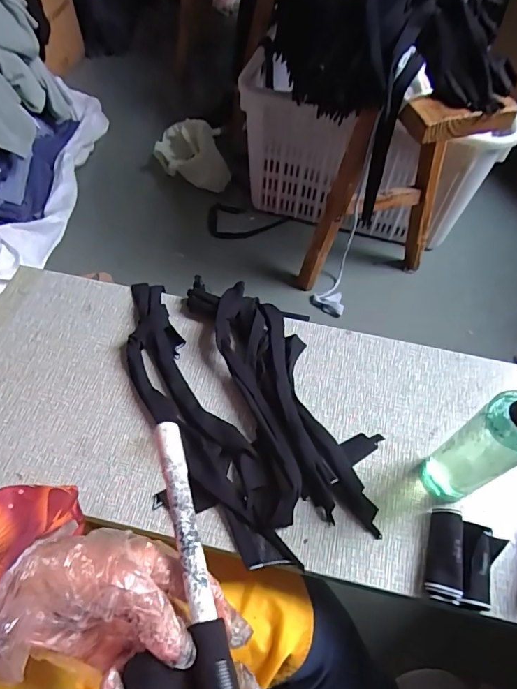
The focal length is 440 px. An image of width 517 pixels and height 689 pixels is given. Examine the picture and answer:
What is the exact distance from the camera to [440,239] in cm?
131.5

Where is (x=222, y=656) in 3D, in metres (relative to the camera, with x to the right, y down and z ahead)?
(-0.020, 0.175, 0.230)

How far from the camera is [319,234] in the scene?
1.091m

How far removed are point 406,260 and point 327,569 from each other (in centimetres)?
108.7

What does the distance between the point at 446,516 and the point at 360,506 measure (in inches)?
3.02

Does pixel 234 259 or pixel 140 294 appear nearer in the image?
pixel 140 294

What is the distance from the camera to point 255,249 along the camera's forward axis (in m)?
1.334

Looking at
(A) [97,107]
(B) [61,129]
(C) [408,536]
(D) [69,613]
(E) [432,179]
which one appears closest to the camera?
(D) [69,613]

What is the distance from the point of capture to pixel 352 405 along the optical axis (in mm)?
479

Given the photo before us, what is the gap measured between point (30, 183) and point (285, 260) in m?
0.787

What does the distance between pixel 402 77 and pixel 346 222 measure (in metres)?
0.561

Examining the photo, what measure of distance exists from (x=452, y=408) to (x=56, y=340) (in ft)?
1.505

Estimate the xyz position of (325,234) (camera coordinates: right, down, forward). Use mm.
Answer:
(158, -259, 1076)

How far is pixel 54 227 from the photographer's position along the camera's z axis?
4.155 feet

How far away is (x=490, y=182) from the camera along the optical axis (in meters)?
1.292

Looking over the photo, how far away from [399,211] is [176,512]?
119.1cm

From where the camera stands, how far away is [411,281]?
130.5cm

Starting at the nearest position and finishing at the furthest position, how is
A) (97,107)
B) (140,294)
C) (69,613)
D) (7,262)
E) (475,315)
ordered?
1. (69,613)
2. (140,294)
3. (7,262)
4. (475,315)
5. (97,107)

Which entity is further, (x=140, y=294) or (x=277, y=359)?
(x=140, y=294)

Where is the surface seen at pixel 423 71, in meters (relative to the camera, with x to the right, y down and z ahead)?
(0.278, -0.457, 0.790)

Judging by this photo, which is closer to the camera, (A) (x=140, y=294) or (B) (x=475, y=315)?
(A) (x=140, y=294)

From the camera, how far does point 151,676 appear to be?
0.225 meters

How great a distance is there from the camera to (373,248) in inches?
54.55
